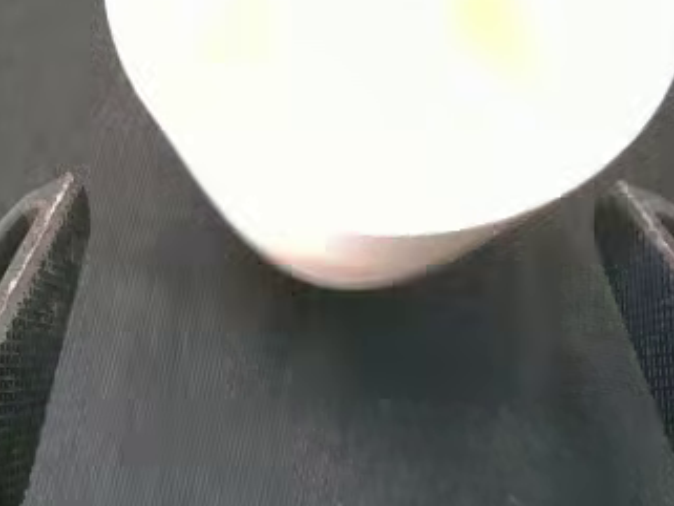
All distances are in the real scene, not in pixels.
Q1. So how far is pixel <509, 425> from pixel <72, 473>?
A1. 0.11 m

Q2. For this image, determine the depth of pixel <509, 425>.
A2. 0.18 m

Q3. What's the depth of pixel <481, 462> in this frame?
A3. 0.18 m

Q4. distance camera pixel <204, 322>
A4. 0.18 m

Q5. Estimate the camera's range to pixel <72, 473>.
A5. 0.17 m

